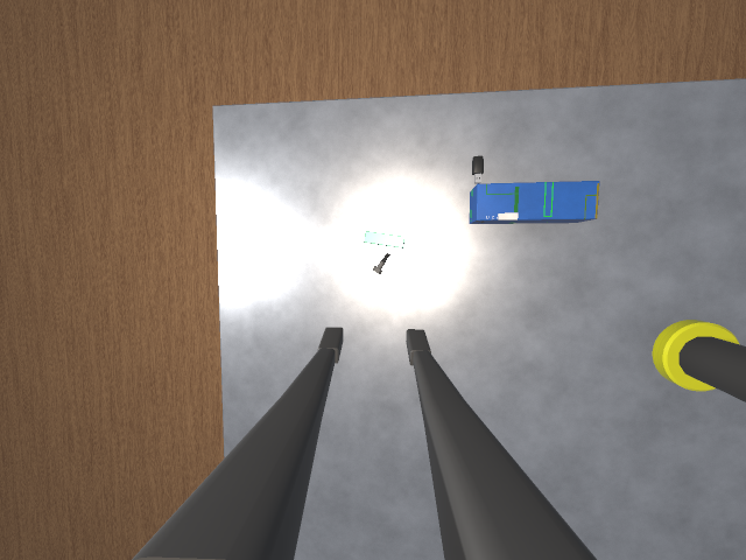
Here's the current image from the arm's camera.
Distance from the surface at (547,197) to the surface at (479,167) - 3.7 inches
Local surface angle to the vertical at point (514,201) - 90 degrees
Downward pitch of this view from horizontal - 82 degrees
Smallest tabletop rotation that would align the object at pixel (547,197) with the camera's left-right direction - 0 degrees
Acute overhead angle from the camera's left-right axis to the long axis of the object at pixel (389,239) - 9 degrees
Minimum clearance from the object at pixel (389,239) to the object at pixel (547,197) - 3.5 inches
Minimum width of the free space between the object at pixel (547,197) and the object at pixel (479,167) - 0.4 inches
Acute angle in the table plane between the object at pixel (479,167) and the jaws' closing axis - 88 degrees
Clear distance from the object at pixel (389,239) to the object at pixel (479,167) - 4.6 inches
